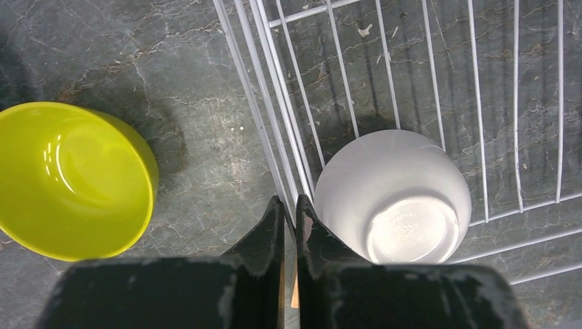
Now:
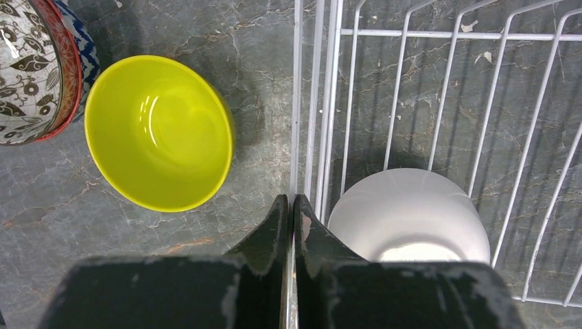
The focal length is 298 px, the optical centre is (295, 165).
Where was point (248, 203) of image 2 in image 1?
[187, 230]
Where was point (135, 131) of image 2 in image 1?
[44, 180]
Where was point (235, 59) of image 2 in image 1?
[143, 88]
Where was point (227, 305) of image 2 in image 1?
on the gripper
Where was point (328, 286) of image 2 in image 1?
on the gripper
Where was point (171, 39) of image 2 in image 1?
[66, 75]
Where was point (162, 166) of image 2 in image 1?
[84, 211]
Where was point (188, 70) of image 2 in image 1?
[85, 113]
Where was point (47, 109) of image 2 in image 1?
out of view
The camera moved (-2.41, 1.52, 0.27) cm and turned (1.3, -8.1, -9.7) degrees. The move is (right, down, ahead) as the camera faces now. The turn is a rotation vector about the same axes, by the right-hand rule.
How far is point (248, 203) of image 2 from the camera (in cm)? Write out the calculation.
In image 1: (187, 230)
Lens distortion: small
Corrected for the turn = (187, 230) rotated by (-1.3, 8.1, 9.7) degrees = (223, 219)
Shift in x = 223 - 248 = -25 px
Pixels from centre = 223 - 295 = -72 px
Depth = (focal length * move right - pixels from centre * move ahead) / shift = (298 * (-2.41) - (-72) * 0.27) / (-25) = (-718.18 - (-19.44)) / (-25) = -698.74 / (-25) = 27.9 cm
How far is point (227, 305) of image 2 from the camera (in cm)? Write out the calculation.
In image 1: it moves with the camera, so can't triangulate
Depth by eye: about 3.1 cm
